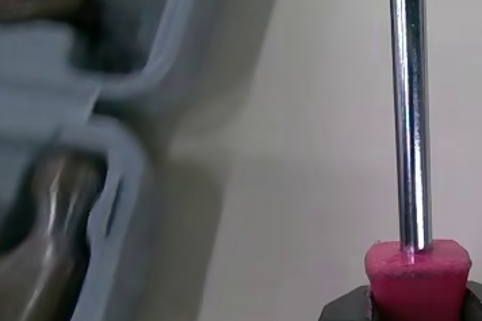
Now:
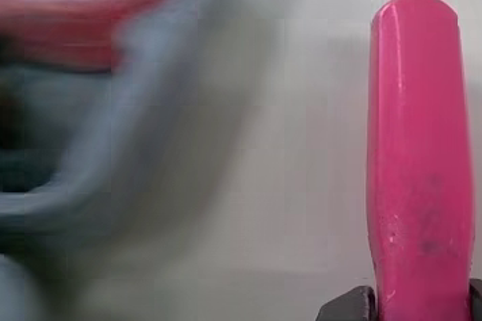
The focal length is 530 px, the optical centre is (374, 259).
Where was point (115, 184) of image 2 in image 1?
[180, 64]
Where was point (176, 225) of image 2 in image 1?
[226, 93]
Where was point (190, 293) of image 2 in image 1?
[240, 143]
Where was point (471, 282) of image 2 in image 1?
on the gripper
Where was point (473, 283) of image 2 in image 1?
on the gripper
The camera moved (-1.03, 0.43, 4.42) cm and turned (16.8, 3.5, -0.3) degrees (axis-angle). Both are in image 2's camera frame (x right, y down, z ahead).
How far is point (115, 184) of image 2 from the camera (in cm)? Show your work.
Match in image 1: (180, 64)
Lens distortion: small
With the camera's turn undone = (180, 64) rotated by (-16.8, -3.5, 0.3) degrees = (156, 224)
Parallax in x = 156 − 115 = 41 px
Pixels from centre = 156 − 374 = -218 px
Depth = (focal length × move right − pixels from centre × move ahead) / parallax = (530 × (-1.03) − (-218) × 4.42) / 41 = (-545.9 − (-963.56)) / 41 = 417.66 / 41 = 10.2 cm
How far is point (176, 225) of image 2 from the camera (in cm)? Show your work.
Match in image 1: (226, 93)
Lens distortion: small
With the camera's turn undone = (226, 93) rotated by (-16.8, -3.5, 0.3) degrees = (199, 251)
Parallax in y = 251 − 225 = 26 px
Pixels from centre = 251 − 259 = -8 px
Depth = (focal length × move down − pixels from centre × move ahead) / parallax = (530 × 0.43 − (-8) × 4.42) / 26 = (227.9 − (-35.36)) / 26 = 263.26 / 26 = 10.1 cm
